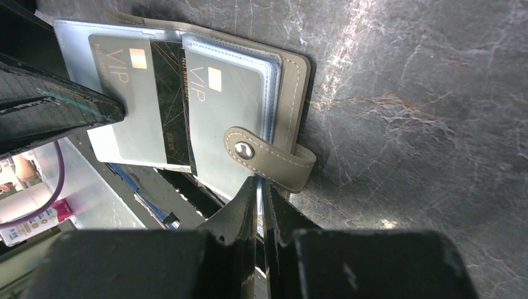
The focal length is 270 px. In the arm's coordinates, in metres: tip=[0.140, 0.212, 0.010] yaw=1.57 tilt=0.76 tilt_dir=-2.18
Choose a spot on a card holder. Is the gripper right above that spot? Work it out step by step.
Card holder: pixel (281, 160)
Going straight down, the gripper lands at: (267, 176)
Gap right in the image: about 0.021 m
Gap up in the image: about 0.026 m
Image right, in the arm's axes = (cos(yaw), sin(yaw)) = (cos(1.57), sin(1.57)) = (0.001, 1.000)
Image up, in the arm's axes = (-sin(yaw), cos(yaw)) = (-1.000, 0.001)
Move = gap right * image right + gap up * image up = 0.021 * (0.001, 1.000) + 0.026 * (-1.000, 0.001) = (-0.026, 0.021) m
New position = tip + move = (0.140, 0.212) + (-0.026, 0.021) = (0.114, 0.233) m
Length of the move = sqrt((-0.026)^2 + 0.021^2) = 0.033 m
Lined up (within 0.02 m)? 0.033 >= 0.02, so no
